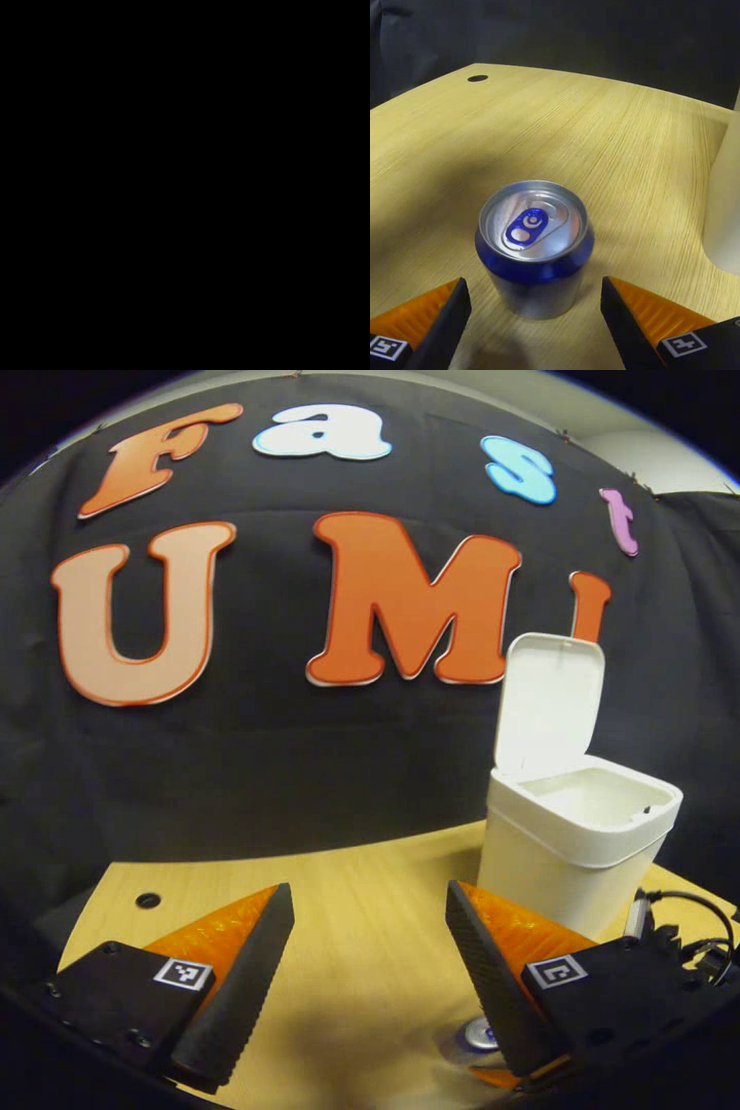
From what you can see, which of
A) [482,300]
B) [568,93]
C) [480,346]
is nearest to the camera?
[480,346]

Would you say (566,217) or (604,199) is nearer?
(566,217)

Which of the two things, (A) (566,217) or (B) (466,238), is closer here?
(A) (566,217)

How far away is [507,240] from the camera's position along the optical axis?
10.8cm

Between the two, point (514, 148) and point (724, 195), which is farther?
point (514, 148)

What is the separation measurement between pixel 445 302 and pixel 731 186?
0.757ft

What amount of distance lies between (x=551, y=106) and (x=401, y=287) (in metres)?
0.37

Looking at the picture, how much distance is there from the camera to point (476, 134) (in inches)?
14.03

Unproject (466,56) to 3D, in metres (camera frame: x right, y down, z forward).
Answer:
(-0.246, -0.417, 0.618)

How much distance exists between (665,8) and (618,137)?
1.076 feet

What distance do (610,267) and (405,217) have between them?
0.21 metres

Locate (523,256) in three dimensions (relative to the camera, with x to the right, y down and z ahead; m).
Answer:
(-0.013, 0.034, 0.103)

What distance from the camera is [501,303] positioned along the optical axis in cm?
17.8

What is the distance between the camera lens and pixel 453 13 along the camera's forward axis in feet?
1.67

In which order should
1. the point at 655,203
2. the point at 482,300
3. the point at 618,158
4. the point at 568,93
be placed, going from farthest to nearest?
the point at 568,93 > the point at 618,158 > the point at 655,203 > the point at 482,300

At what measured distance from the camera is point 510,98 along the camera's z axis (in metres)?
0.45

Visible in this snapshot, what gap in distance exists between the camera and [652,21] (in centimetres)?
38.4

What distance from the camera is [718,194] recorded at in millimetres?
218

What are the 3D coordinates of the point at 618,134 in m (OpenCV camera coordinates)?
(0.092, -0.080, 0.356)

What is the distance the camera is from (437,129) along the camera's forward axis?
1.215 feet

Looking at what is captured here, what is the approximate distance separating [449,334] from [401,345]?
0.04 metres

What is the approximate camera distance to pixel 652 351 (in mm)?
74

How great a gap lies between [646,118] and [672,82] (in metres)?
0.18
